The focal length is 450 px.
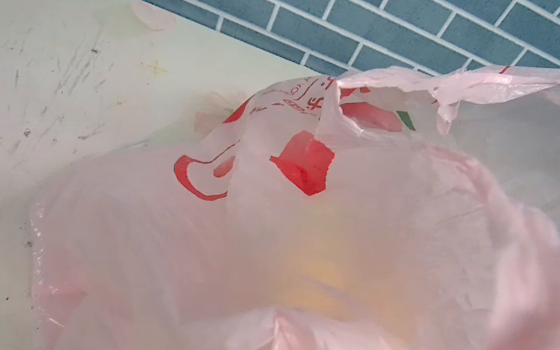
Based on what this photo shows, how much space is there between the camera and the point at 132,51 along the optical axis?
0.519 m

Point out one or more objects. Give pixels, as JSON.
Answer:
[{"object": "plastic bag", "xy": [147, 312]}]

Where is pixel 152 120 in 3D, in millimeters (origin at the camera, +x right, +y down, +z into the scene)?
(-126, -47, 459)

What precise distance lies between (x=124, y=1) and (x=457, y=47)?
0.462 meters

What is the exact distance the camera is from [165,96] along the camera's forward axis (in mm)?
488

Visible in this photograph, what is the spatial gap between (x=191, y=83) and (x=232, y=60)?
0.082m

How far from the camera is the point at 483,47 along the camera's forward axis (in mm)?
685

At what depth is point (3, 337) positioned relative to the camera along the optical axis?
10.78 inches

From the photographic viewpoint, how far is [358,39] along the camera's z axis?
0.673m

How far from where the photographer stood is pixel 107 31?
20.56 inches

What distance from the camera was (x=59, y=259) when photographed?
0.992ft

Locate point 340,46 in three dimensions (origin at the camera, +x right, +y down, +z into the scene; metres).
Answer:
(0.088, -0.167, 0.677)

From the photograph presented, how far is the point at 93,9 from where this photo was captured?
0.539 m

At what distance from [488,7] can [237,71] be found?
361mm
